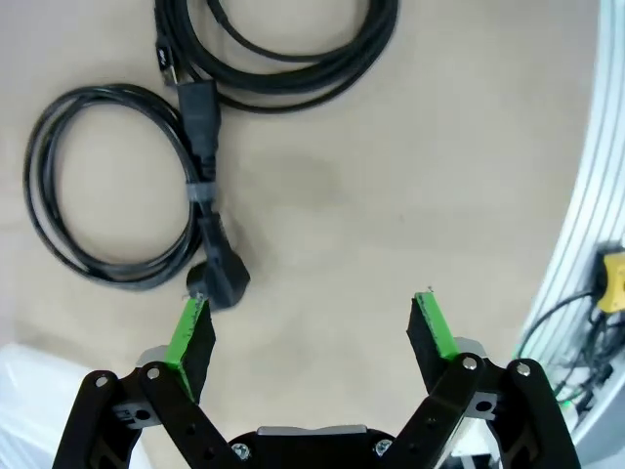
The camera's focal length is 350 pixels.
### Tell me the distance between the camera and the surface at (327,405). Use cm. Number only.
31.3

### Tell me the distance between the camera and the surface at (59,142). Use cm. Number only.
21.5

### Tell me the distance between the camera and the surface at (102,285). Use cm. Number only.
26.2

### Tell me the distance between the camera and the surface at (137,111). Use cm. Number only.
21.0

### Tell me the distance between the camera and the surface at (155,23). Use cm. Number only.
18.2

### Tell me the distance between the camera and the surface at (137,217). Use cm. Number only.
23.9

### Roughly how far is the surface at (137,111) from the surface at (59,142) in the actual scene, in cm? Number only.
7.6

